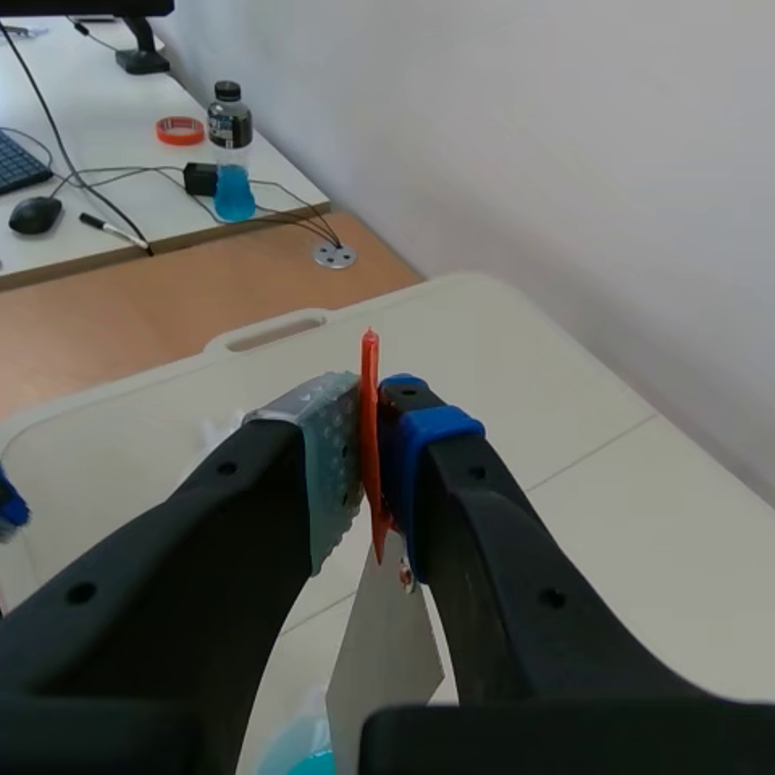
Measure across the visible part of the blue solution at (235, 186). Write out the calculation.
True size ≈ 9.2 cm
Endpoints: (235, 165), (235, 220)
Size in the image = 220 - 165 = 55 px
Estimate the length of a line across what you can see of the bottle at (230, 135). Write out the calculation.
True size ≈ 22.6 cm
Endpoints: (227, 81), (235, 219)
Size in the image = √((235 - 227)² + (219 - 81)²) = 138 px
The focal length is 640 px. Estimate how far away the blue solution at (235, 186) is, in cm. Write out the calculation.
Depth = focal length · true size / size in the image = 640 · 9.2 / 55 = 107.1 cm
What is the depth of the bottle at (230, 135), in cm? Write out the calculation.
Depth = focal length · true size / size in the image = 640 · 22.6 / 138 = 104.8 cm
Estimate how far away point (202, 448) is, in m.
0.513
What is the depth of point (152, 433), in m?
0.514
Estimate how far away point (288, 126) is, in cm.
127.1
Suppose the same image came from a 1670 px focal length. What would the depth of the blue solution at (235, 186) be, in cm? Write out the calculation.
Depth = focal length · true size / size in the image = 1670 · 9.2 / 55 = 279.3 cm
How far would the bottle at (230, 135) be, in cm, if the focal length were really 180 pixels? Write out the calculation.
Depth = focal length · true size / size in the image = 180 · 22.6 / 138 = 29.5 cm
